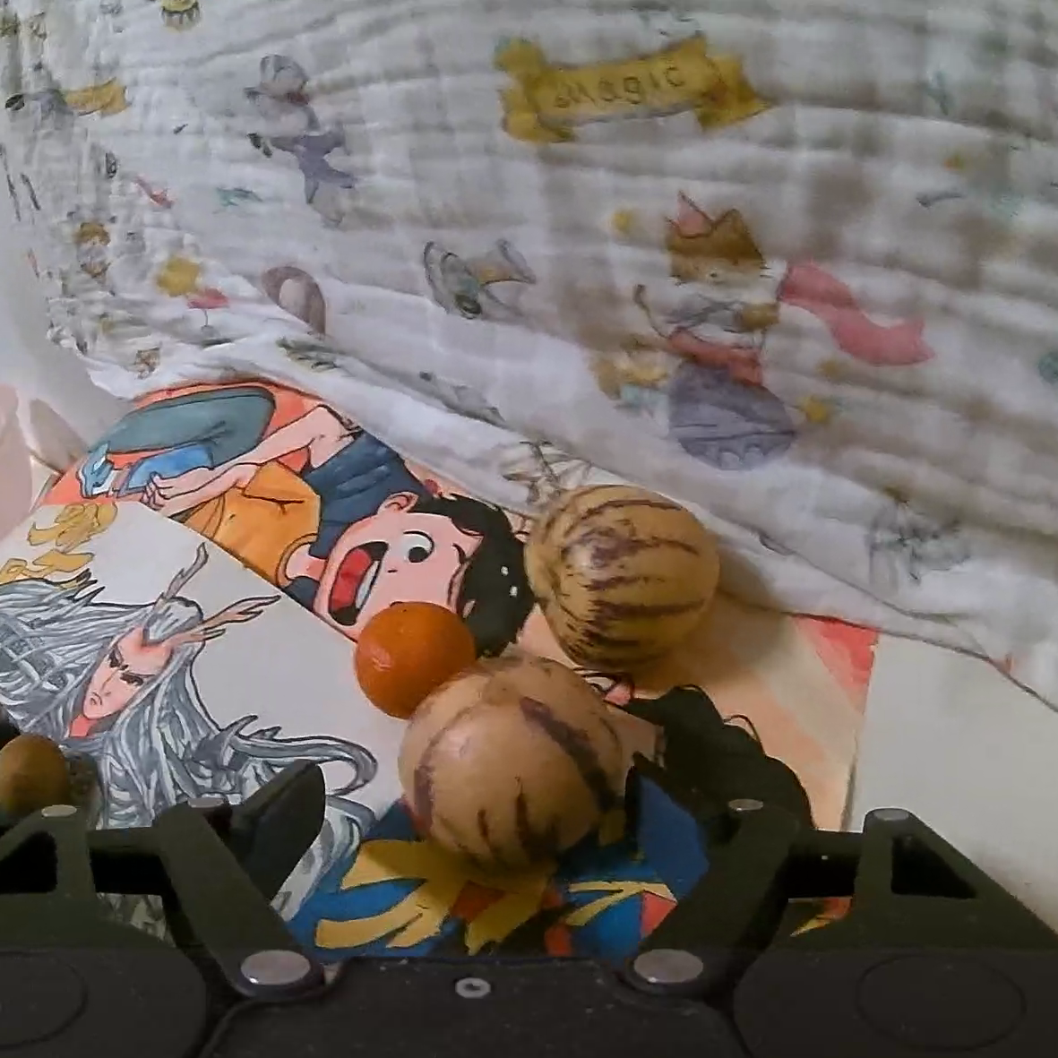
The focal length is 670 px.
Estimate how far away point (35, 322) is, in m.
0.57
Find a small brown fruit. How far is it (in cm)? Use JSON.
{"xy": [30, 769], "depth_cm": 16.9}
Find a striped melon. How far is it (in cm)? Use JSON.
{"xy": [623, 567], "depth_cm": 16.6}
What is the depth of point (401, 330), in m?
0.23
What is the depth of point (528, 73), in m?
0.14
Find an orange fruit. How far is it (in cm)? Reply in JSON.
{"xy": [413, 648], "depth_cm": 18.1}
